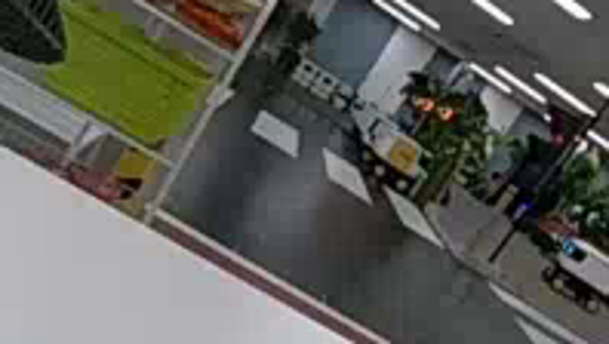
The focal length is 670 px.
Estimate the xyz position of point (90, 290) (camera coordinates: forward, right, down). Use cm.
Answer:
(49.0, -15.7, 8.8)

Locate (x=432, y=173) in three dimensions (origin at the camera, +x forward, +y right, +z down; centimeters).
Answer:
(700.3, 135.1, 2.6)

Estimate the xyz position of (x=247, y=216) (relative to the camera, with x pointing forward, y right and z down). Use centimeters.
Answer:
(392.8, -32.9, 26.8)

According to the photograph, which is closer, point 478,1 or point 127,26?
point 127,26

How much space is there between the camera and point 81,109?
1.513 metres

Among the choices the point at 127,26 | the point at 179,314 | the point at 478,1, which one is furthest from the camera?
the point at 478,1

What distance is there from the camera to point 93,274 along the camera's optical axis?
1.675ft

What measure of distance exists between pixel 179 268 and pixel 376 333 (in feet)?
9.544

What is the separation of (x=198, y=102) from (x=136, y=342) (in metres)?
1.092

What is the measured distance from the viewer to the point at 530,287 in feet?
20.861

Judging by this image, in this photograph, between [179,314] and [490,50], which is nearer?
[179,314]

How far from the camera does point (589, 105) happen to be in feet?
21.794

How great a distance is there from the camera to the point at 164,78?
147.7 cm

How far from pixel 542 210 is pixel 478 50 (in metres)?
1.765

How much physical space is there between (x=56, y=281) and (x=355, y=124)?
264.16 inches

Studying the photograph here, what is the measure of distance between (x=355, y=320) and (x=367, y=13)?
14.263ft

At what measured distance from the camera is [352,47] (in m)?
7.025

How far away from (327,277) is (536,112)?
396.2 centimetres

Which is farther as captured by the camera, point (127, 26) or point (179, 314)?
point (127, 26)

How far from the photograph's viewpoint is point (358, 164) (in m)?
7.151

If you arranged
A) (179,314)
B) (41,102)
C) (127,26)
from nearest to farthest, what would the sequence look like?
1. (179,314)
2. (127,26)
3. (41,102)

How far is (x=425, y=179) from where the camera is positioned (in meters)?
7.007

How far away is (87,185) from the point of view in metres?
1.595
